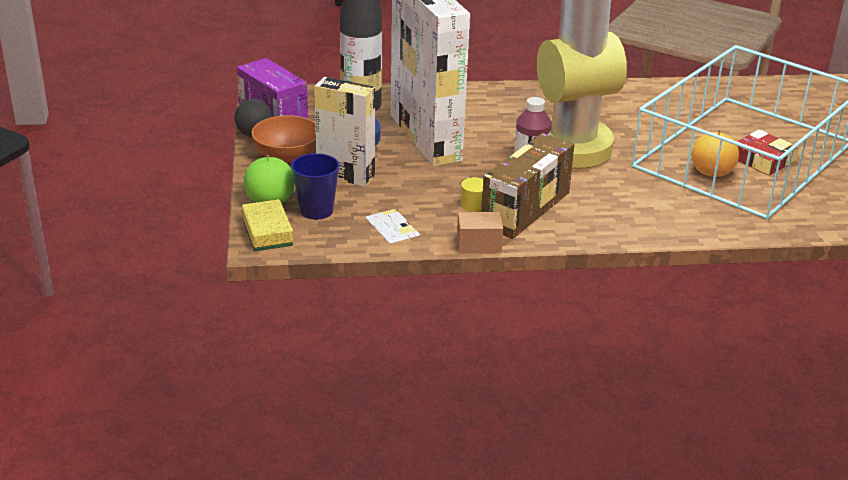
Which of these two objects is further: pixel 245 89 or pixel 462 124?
pixel 245 89

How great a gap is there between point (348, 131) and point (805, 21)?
341.4 centimetres

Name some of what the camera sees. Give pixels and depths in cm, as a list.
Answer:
- box (768,146): 209.5 cm
- card (392,226): 190.0 cm

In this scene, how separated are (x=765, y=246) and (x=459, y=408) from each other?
1.12 m

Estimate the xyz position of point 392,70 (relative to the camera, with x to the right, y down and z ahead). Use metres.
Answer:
(-0.057, -0.305, 2.160)

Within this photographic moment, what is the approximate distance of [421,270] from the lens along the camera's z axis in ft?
6.03

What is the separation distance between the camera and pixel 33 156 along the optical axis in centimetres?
377.6

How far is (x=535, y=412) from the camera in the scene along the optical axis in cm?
283.1

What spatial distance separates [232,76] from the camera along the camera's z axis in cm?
429.1

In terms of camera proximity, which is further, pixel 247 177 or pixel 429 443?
pixel 429 443

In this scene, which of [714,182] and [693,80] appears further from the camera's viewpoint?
[693,80]

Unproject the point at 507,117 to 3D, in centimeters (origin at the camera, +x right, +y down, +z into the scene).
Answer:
(15.5, -22.7, 222.3)

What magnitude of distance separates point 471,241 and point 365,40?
50.7 cm

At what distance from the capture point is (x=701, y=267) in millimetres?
3357

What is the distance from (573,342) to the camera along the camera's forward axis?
120.39 inches

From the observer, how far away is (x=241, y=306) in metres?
3.15

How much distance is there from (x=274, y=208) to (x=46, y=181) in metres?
2.00

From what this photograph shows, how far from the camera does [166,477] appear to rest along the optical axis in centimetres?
262.2
